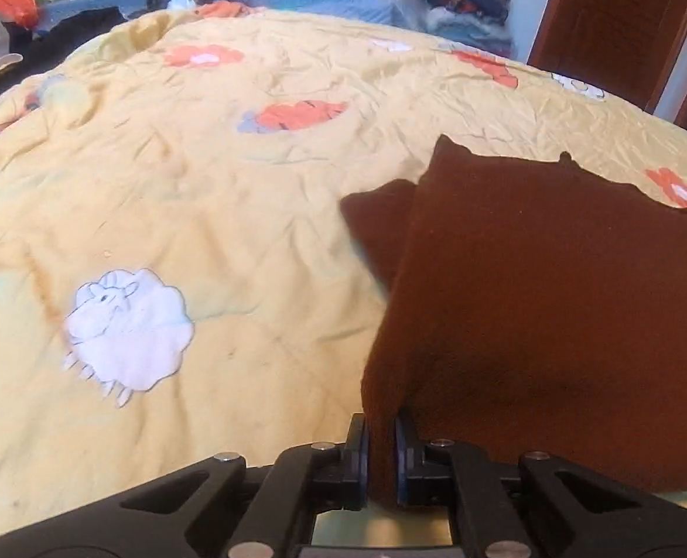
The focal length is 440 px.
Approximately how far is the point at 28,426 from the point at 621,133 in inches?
26.17

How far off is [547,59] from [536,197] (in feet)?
8.166

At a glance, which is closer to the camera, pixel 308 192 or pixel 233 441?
pixel 233 441

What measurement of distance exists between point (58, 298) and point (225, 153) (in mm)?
152

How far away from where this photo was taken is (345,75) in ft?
1.382

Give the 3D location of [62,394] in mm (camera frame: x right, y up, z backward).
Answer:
(-116, -44, -148)

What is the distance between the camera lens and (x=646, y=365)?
0.595 feet

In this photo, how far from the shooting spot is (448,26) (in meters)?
1.776

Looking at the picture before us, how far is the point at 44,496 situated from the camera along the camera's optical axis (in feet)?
0.381

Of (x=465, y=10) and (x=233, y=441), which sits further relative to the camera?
(x=465, y=10)

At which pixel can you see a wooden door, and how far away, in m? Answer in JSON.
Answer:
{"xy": [615, 6], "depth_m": 1.833}

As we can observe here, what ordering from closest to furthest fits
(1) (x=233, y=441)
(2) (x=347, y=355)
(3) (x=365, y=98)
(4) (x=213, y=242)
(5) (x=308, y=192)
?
1. (1) (x=233, y=441)
2. (2) (x=347, y=355)
3. (4) (x=213, y=242)
4. (5) (x=308, y=192)
5. (3) (x=365, y=98)

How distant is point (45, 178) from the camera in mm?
248

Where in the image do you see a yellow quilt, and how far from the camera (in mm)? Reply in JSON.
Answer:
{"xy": [212, 211], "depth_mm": 239}

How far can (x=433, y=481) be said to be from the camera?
0.295 feet

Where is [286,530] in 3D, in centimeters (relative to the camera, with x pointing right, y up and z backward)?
(-1.0, -4.1, -6.4)

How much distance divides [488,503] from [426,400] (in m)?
0.088

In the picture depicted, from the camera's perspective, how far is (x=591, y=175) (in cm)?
33.0

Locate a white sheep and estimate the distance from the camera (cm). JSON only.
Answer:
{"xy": [126, 334], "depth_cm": 17.4}

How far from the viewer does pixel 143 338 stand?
17.4cm
